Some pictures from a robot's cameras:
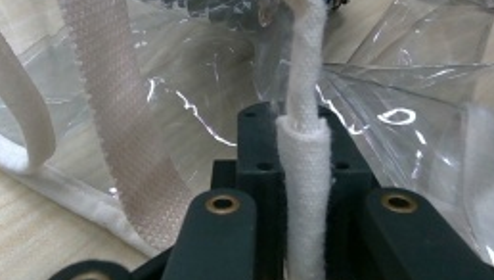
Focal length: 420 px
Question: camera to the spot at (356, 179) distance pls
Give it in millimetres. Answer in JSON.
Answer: {"value_mm": 77}

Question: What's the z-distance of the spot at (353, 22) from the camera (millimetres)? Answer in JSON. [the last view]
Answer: {"value_mm": 247}

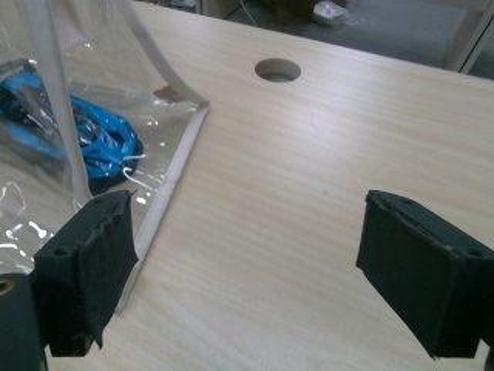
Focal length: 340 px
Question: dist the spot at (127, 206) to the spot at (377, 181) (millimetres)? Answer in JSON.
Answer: {"value_mm": 226}

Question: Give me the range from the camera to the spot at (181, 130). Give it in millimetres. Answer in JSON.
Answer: {"value_mm": 292}

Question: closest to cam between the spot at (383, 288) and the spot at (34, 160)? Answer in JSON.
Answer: {"value": "spot at (383, 288)"}

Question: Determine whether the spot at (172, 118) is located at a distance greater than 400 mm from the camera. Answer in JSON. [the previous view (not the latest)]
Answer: {"value": false}

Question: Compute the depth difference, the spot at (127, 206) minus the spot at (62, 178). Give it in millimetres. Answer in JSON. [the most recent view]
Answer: {"value_mm": -161}

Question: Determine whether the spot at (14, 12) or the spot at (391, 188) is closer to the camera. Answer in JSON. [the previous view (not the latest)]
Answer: {"value": "spot at (391, 188)"}

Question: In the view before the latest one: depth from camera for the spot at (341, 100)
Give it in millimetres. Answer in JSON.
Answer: {"value_mm": 197}

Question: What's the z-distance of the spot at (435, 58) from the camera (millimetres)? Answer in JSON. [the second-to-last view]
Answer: {"value_mm": 224}

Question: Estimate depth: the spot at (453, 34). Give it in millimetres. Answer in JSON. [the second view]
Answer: {"value_mm": 1729}

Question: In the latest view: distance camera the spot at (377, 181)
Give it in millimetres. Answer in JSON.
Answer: {"value_mm": 272}

